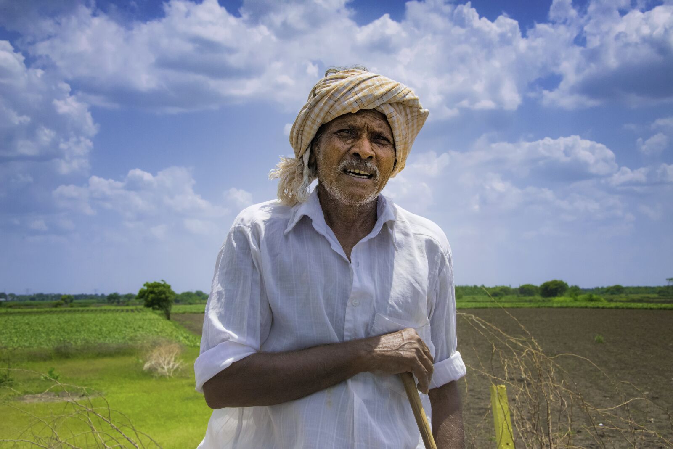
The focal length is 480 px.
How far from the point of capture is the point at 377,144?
1.73m

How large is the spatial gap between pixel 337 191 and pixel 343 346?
0.54 m

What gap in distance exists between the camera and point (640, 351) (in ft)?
51.2

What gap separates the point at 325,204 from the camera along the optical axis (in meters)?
1.77

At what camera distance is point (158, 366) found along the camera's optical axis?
1850cm

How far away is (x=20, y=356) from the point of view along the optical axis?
77.6 feet

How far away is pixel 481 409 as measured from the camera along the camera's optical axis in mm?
10281

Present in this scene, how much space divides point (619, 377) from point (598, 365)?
5.23 ft

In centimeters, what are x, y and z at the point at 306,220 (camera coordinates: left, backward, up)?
(11, -167, 2)

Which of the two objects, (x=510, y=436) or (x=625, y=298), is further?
(x=625, y=298)

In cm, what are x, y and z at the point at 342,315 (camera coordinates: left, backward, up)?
(-2, -156, -30)

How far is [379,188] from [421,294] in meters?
0.40

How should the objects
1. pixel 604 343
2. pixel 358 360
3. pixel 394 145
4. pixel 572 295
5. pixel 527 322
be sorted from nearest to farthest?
pixel 358 360 → pixel 394 145 → pixel 604 343 → pixel 527 322 → pixel 572 295

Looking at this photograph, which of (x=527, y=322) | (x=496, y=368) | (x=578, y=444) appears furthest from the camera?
(x=527, y=322)

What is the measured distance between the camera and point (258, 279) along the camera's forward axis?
1.55 m

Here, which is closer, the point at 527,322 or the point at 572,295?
the point at 527,322

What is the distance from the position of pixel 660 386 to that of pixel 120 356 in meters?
22.6

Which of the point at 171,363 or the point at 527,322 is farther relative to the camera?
the point at 527,322

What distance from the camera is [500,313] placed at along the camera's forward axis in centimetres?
3806

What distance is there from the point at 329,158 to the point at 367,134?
16 centimetres

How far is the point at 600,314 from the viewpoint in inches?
1275

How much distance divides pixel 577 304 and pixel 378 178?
53.2 meters

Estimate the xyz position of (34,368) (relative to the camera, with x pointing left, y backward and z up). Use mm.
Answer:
(13731, -21828, -6565)
